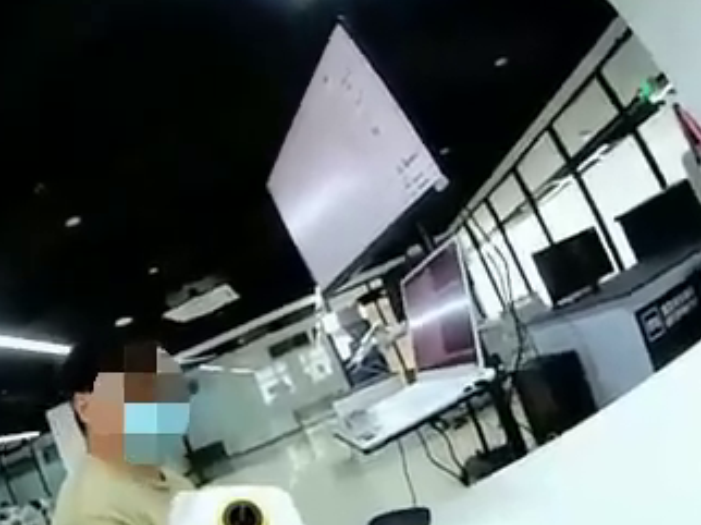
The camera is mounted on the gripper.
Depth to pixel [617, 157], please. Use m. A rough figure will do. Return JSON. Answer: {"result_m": 3.5}
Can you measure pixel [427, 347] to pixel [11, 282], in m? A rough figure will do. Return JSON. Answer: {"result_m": 3.3}
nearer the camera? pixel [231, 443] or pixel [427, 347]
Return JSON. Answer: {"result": "pixel [427, 347]"}
